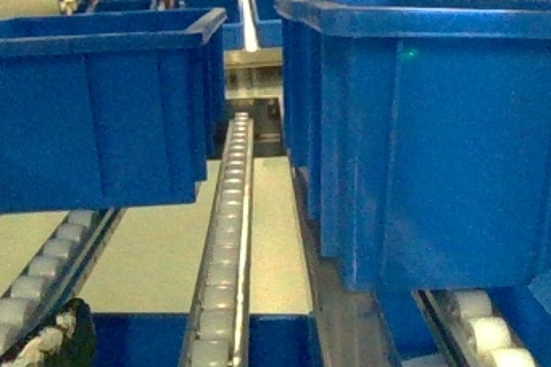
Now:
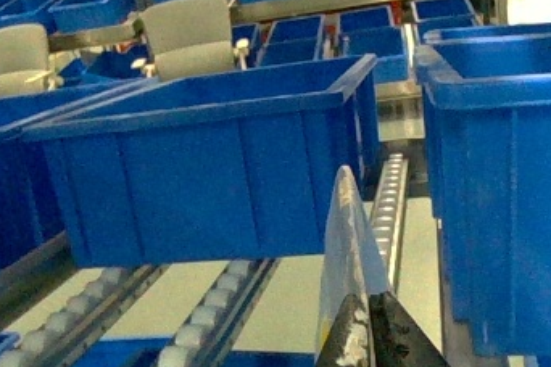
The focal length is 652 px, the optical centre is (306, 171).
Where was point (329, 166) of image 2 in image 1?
[185, 110]
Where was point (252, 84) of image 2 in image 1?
[93, 27]
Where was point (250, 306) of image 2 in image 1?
[93, 260]
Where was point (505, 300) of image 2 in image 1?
[376, 234]
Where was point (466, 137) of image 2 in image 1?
[350, 68]
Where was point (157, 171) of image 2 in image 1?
out of view
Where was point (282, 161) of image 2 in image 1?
[133, 104]
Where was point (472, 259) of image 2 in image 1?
[348, 193]
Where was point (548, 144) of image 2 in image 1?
[427, 78]
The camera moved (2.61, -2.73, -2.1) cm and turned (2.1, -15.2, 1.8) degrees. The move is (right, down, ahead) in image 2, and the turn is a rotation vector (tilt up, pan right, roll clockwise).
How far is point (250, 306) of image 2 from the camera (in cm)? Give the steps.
In image 1: (93, 260)
Lens distortion: small
With the camera's turn undone = (93, 260) rotated by (-2.1, 15.2, -1.8) degrees = (275, 283)
Parallax in x = 275 − 250 = 25 px
Pixels from centre = 275 − 306 = -31 px
Depth = (focal length × move right − pixels from centre × move ahead) ÷ parallax = (652 × 2.61 − (-31) × (-2.1)) ÷ 25 = (1701.72 − 65.1) ÷ 25 = 1636.62 ÷ 25 = 65.5 cm
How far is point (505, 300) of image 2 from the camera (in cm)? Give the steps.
In image 1: (376, 234)
Lens distortion: small
With the camera's turn undone = (376, 234) rotated by (-2.1, 15.2, -1.8) degrees = (564, 258)
Parallax in x = 564 − 505 = 59 px
Pixels from centre = 564 − 306 = 258 px
Depth = (focal length × move right − pixels from centre × move ahead) ÷ parallax = (652 × 2.61 − 258 × (-2.1)) ÷ 59 = (1701.72 − (-541.8)) ÷ 59 = 2243.52 ÷ 59 = 38.0 cm
